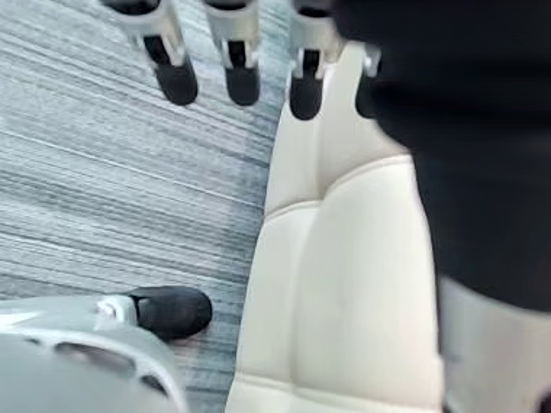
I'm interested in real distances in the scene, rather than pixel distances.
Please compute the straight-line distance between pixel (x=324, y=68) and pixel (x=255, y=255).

0.457 m.

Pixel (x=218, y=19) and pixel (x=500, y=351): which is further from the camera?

Pixel (x=218, y=19).

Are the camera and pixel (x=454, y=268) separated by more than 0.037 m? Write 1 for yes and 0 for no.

1

